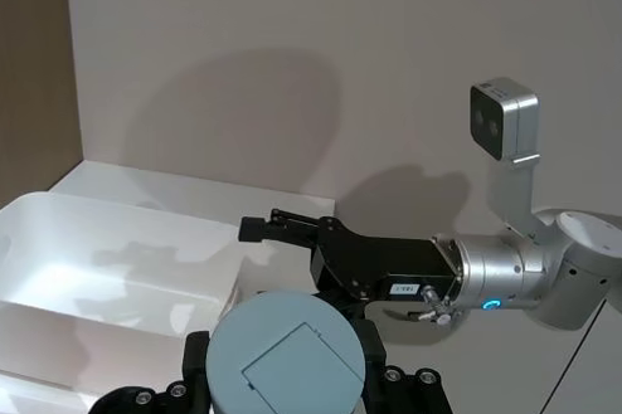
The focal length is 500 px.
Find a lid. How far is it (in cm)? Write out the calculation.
Location: (285, 373)
Edge pixels: (207, 377), (364, 362)
Size in the image = √((364 - 207)² + (377 - 362)²) = 158 px
Actual size ≈ 5.0 cm
Depth = focal length · actual size / size in the image = 500 · 5.0 / 158 = 15.8 cm
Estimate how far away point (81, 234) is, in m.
0.659
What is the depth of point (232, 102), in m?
0.876
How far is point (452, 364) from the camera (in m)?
1.072
